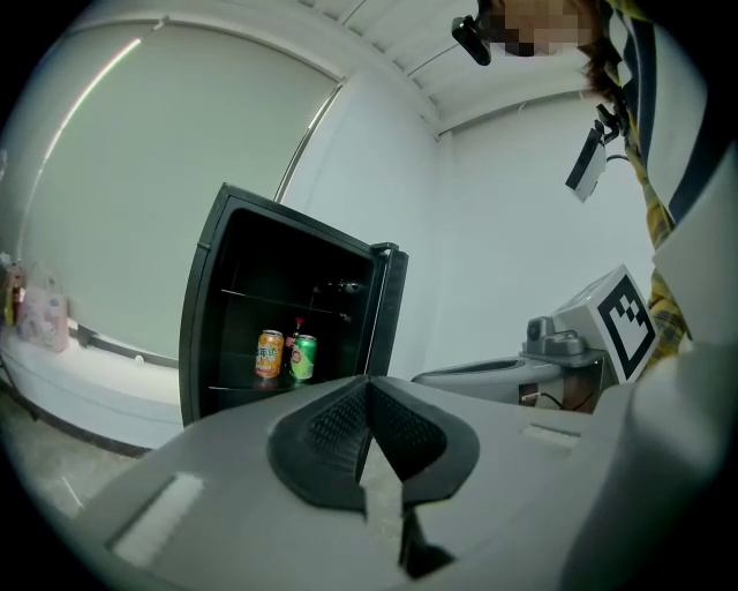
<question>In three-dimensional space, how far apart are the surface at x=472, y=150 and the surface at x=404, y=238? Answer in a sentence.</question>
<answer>It comes to 108.1cm.</answer>
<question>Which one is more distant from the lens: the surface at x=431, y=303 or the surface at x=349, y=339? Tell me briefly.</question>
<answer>The surface at x=431, y=303, I'd say.</answer>
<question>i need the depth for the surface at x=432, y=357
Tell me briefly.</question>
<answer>Roughly 105.6cm from the viewpoint.</answer>
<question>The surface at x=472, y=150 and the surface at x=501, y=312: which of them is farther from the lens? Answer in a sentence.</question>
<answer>The surface at x=472, y=150 is further away.</answer>
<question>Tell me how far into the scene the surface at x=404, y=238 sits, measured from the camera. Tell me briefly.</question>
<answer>Approximately 103.2cm.</answer>
